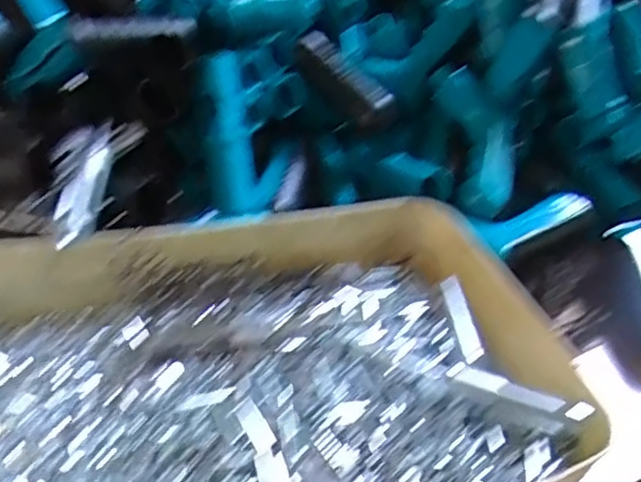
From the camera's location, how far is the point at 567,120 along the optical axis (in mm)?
550

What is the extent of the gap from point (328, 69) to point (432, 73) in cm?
9.1

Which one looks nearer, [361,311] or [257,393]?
[257,393]

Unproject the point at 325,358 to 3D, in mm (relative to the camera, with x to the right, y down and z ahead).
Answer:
(3, 67, 363)

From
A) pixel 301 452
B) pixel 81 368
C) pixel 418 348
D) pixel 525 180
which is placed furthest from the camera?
pixel 525 180

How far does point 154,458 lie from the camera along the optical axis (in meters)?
0.304

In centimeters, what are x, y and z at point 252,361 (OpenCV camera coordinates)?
(-3.8, 6.7, 35.5)

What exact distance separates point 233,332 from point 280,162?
17.6 centimetres

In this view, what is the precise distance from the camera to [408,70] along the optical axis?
0.556 metres

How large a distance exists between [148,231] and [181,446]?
0.129 m

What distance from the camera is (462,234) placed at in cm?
44.1

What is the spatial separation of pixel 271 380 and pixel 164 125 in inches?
8.11

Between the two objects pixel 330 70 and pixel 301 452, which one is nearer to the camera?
pixel 301 452

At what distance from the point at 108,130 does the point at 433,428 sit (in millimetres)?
286

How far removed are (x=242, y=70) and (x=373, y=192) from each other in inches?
5.80

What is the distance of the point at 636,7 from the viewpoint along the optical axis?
1.931 ft

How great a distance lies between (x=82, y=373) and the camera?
0.345m

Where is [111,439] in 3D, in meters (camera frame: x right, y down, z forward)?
(-0.101, 0.096, 0.307)

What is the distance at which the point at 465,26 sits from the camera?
1.817 feet

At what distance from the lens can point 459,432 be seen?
0.343m

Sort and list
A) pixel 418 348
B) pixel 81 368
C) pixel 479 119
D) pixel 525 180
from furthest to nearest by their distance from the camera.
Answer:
1. pixel 525 180
2. pixel 479 119
3. pixel 418 348
4. pixel 81 368

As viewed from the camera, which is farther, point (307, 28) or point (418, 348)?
point (307, 28)

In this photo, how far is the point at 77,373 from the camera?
34.5cm
